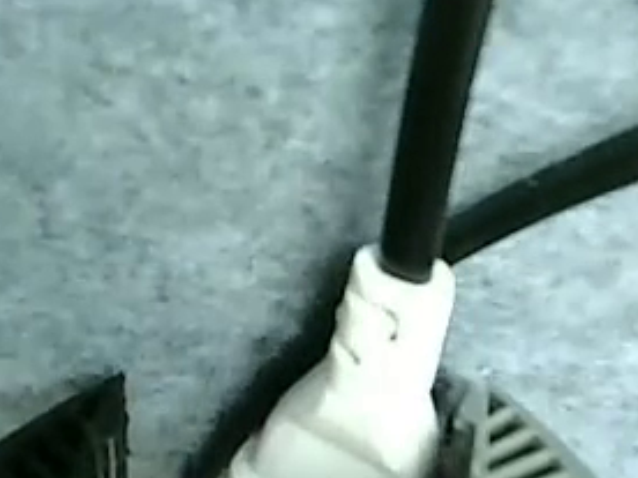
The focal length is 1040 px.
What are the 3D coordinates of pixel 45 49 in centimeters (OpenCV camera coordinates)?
(-2.4, -1.7, 8.9)

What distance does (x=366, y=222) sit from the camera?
0.347 ft

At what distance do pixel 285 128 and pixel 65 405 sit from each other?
0.043 meters

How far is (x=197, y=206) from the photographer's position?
0.337 feet

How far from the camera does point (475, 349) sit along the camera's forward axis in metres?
0.120

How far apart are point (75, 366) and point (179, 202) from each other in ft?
0.091

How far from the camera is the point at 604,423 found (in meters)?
0.131

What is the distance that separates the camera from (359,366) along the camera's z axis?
11.0 centimetres

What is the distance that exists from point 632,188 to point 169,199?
44 mm

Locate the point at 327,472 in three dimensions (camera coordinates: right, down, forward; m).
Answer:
(0.001, 0.026, 0.117)

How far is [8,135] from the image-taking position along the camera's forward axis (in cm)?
9.5

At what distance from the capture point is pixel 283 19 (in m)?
0.090

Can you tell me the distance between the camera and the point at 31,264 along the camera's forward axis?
10.6 centimetres

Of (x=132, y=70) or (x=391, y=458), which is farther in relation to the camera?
(x=391, y=458)

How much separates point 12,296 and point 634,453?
0.079 meters

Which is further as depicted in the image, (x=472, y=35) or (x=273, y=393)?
(x=273, y=393)

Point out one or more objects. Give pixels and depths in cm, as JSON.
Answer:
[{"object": "plug", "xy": [345, 460], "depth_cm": 11.6}]
